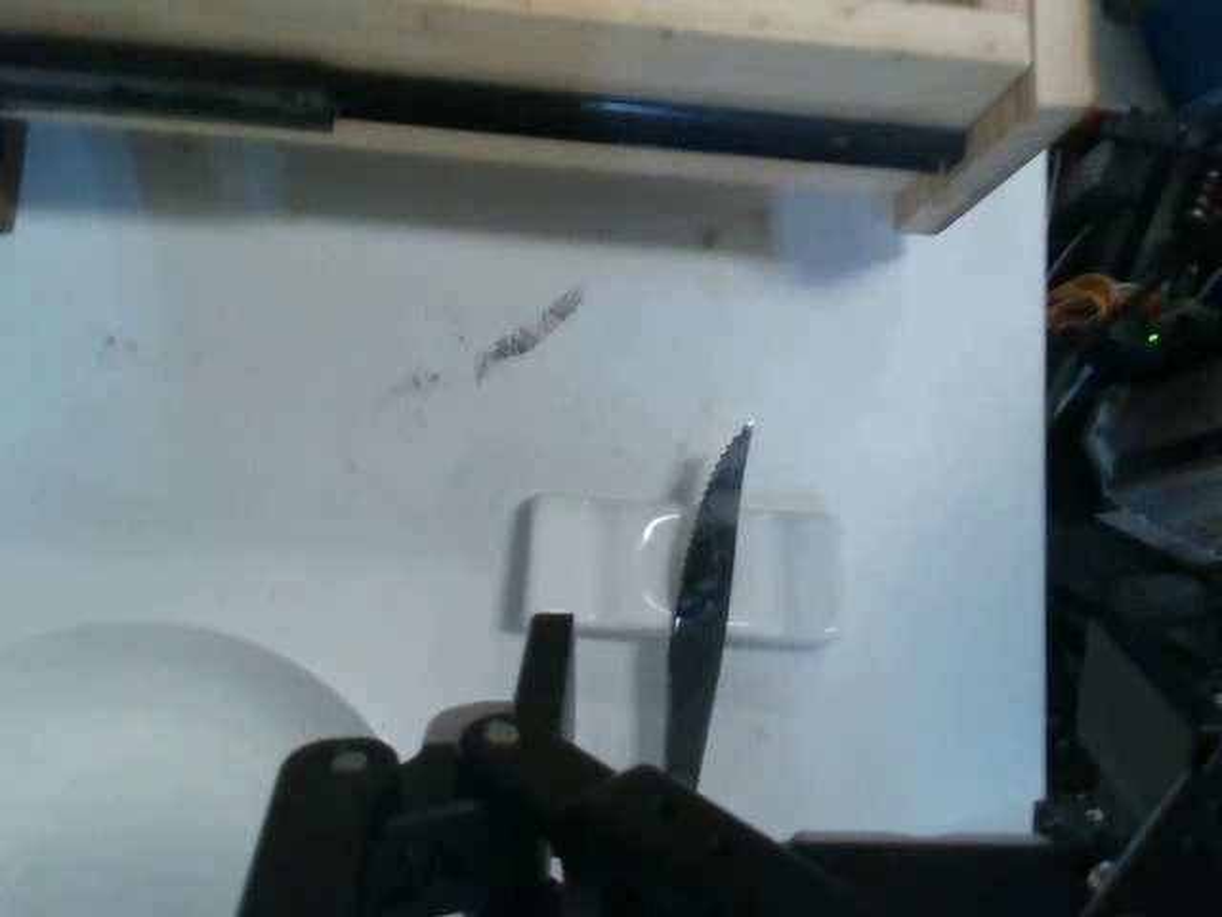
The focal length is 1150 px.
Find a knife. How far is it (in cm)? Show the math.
Location: (701, 610)
Edges: (679, 600), (728, 608)
Size in pixels = √((728 − 679)² + (608 − 600)²) = 50 px
Real size ≈ 1.6 cm
Depth = focal length × real size / size in pixels = 1150 × 1.6 / 50 = 36.8 cm
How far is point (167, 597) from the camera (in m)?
0.366
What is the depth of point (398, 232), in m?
0.397
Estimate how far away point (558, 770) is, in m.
0.122
